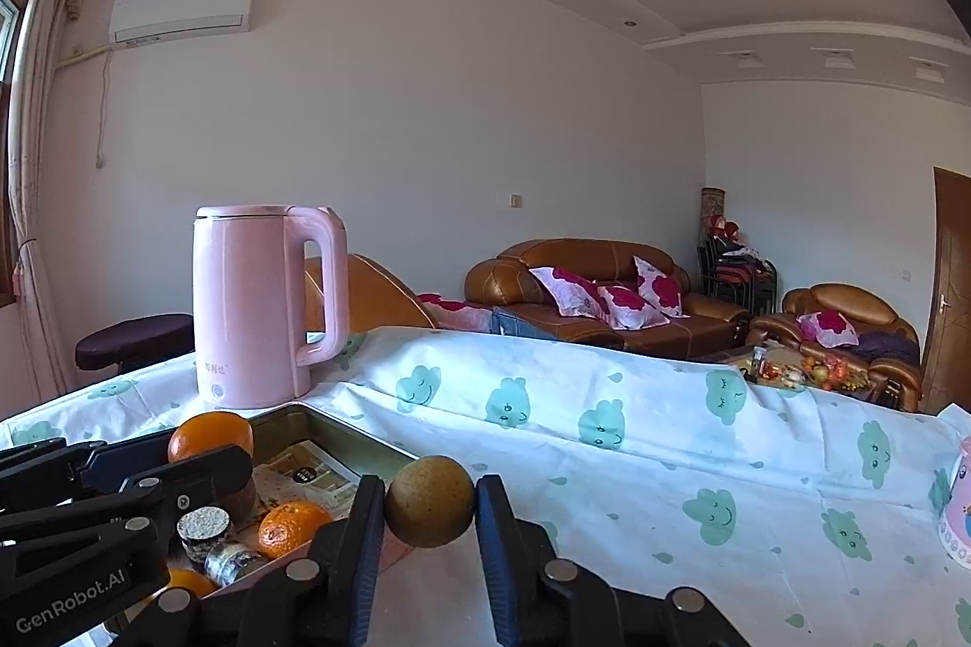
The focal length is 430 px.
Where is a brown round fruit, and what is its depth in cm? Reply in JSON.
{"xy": [430, 499], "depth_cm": 11.0}
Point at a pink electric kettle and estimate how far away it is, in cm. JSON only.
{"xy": [255, 357], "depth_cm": 42.4}
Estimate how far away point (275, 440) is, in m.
0.324
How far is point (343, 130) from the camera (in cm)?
206.9
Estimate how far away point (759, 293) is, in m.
2.808
